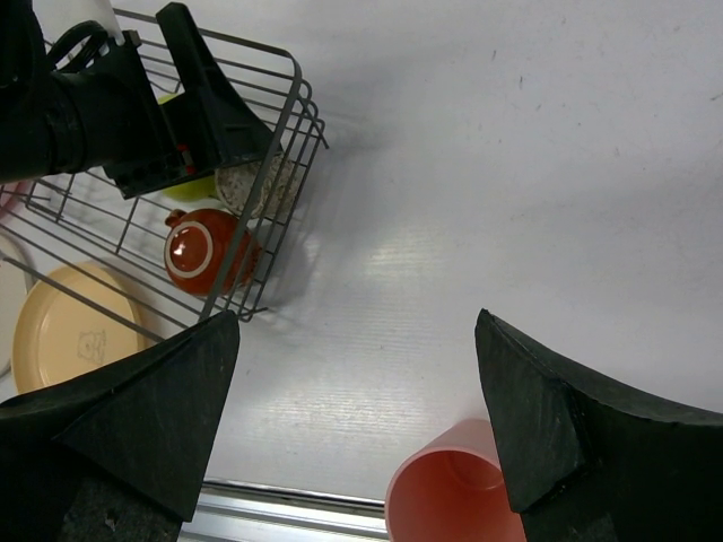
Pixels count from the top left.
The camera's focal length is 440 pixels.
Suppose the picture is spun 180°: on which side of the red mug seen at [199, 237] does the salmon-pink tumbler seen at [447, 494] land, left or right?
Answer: left
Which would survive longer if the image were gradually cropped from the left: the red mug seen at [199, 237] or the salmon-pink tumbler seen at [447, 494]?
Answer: the salmon-pink tumbler
